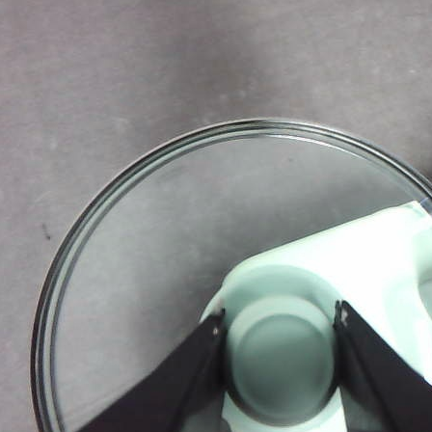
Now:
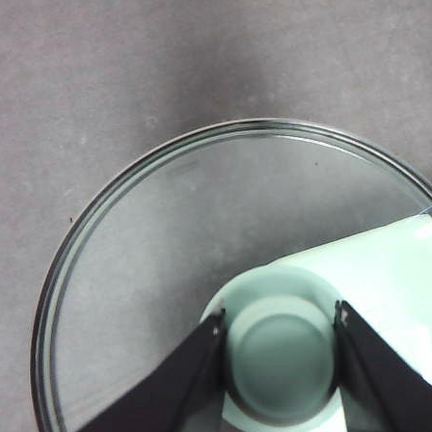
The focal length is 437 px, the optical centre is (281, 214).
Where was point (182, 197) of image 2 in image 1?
[156, 198]
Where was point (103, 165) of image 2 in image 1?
[74, 170]
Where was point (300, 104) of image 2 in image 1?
[272, 101]
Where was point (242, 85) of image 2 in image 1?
[213, 83]
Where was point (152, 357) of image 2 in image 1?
[131, 361]
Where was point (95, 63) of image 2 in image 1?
[63, 67]
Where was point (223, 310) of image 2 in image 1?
on the gripper
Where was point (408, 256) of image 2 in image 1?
[379, 248]
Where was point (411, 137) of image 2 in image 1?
[384, 129]
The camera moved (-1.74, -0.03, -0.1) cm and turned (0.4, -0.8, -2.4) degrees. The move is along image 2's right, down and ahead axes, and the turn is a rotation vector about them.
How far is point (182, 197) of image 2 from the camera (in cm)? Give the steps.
Match in image 1: (156, 198)
Lens distortion: small
Corrected for the turn = (156, 198) rotated by (-0.4, 0.8, 2.4) degrees = (163, 196)
Parallax in x = 163 − 182 = -19 px
Pixels from centre = 163 − 281 = -118 px
Depth = (focal length × move right − pixels from centre × move ahead) ÷ parallax = (437 × (-1.74) − (-118) × (-0.1)) ÷ (-19) = (-760.38 − 11.8) ÷ (-19) = -772.18 ÷ (-19) = 40.6 cm
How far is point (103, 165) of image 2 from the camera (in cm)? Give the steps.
Match in image 1: (74, 170)
Lens distortion: small
Corrected for the turn = (74, 170) rotated by (-0.4, 0.8, 2.4) degrees = (84, 165)
Parallax in x = 84 − 103 = -19 px
Pixels from centre = 84 − 281 = -197 px
Depth = (focal length × move right − pixels from centre × move ahead) ÷ parallax = (437 × (-1.74) − (-197) × (-0.1)) ÷ (-19) = (-760.38 − 19.7) ÷ (-19) = -780.08 ÷ (-19) = 41.1 cm
